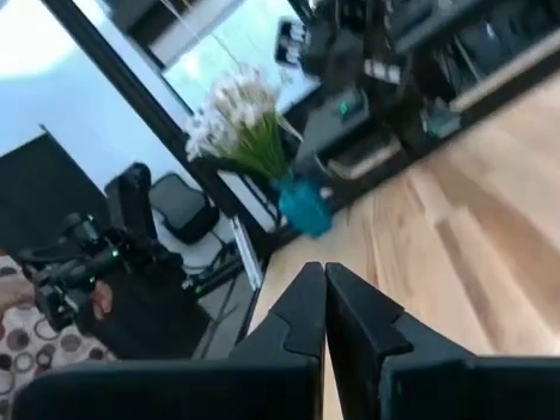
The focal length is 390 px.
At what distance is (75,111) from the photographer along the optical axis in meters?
3.155

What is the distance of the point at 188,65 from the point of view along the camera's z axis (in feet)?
10.962

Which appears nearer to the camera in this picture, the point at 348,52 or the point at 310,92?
the point at 348,52

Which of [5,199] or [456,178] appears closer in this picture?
[456,178]

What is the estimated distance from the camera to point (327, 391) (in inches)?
14.89

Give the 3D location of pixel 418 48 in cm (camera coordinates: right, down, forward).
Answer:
(32.8, -38.3, 90.7)

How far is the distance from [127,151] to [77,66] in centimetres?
77.4

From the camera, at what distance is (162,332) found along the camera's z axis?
2.529m

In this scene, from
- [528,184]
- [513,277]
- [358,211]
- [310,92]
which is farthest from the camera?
[310,92]

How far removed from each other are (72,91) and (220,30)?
129.4cm

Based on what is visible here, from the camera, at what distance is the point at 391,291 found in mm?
439

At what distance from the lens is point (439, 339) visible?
63mm

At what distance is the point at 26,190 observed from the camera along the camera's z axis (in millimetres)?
2301

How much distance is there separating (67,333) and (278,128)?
2.055 metres

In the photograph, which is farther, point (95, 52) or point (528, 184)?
point (95, 52)

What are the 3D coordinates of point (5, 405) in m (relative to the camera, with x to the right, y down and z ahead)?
(-1.237, 0.880, 1.768)

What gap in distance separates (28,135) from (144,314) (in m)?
1.570

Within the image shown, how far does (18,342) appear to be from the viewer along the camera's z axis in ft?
6.375

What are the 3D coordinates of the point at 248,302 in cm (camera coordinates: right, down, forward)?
(-5.6, 16.4, 69.0)

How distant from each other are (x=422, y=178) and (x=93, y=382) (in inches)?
25.31

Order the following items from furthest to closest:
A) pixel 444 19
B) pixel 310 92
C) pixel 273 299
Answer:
pixel 310 92
pixel 444 19
pixel 273 299

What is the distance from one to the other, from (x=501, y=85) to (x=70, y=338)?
2308 mm

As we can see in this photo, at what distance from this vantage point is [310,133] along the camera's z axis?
1.278 m
